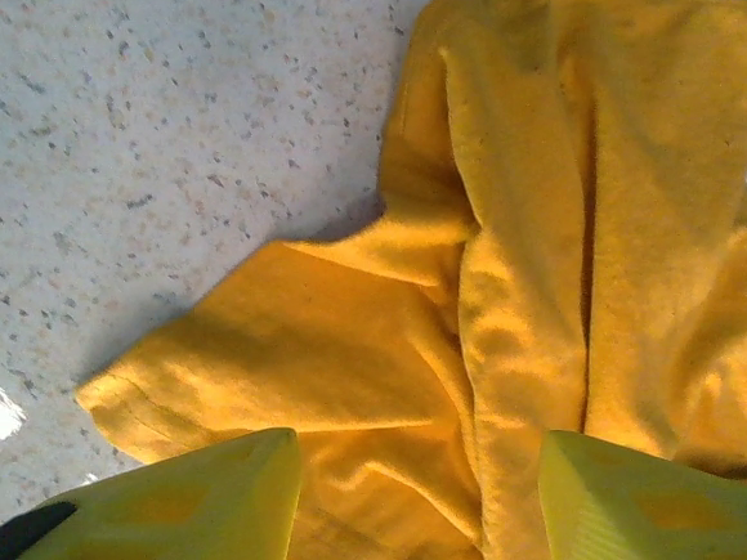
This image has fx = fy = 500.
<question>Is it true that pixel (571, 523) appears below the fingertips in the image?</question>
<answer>Yes.</answer>
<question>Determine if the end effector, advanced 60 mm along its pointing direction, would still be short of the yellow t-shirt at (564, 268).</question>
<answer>Yes.</answer>
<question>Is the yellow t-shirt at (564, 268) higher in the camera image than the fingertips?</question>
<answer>Yes.</answer>
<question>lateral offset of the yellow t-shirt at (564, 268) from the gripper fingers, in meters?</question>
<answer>Right 0.054 m.</answer>
